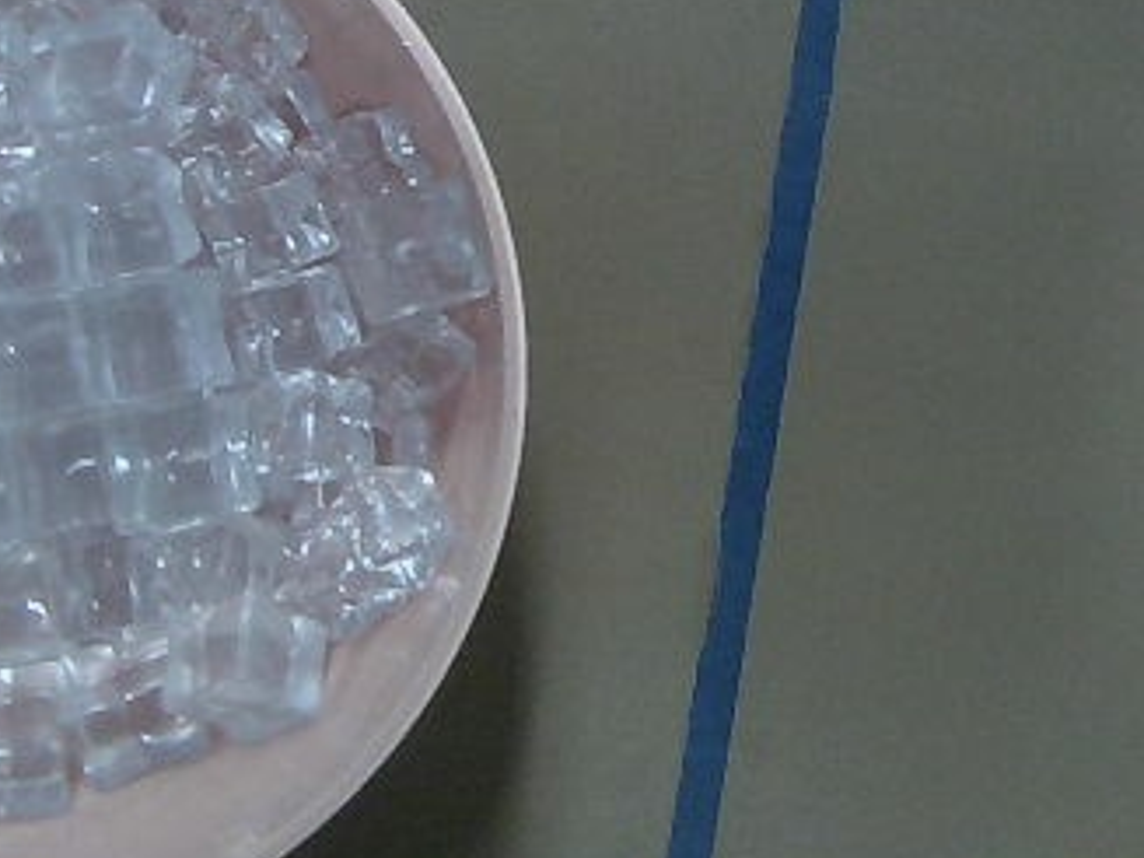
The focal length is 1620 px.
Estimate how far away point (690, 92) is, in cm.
37.5
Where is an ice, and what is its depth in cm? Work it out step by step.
Position in the image: (8, 761)
Edge pixels: (0, 667), (10, 820)
Size in the image = sqrt((10 - 0)^2 + (820 - 667)^2) = 153 px
True size: about 2.9 cm
Depth = focal length * true size / size in the image = 1620 * 2.9 / 153 = 30.7 cm
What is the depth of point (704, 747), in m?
0.368
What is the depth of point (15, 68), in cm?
31.9
